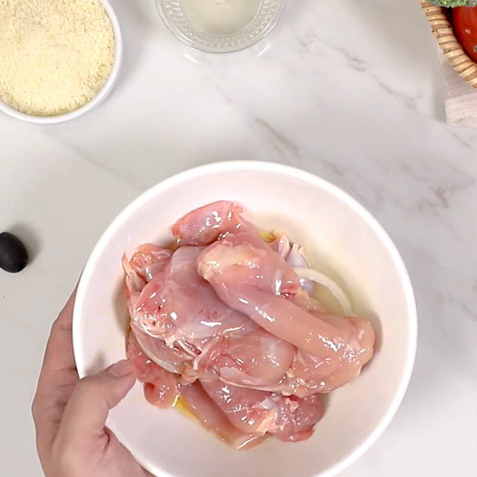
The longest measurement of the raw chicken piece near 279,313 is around 10.5 cm.
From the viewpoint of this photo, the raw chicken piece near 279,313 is 63.5 cm away.
